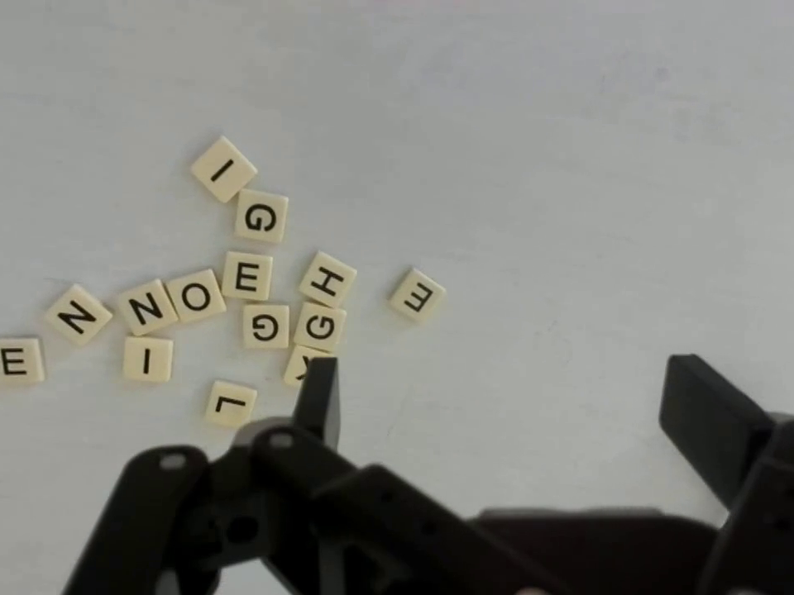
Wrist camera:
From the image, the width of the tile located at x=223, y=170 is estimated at 1.8 cm.
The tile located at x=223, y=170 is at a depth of 22.9 cm.
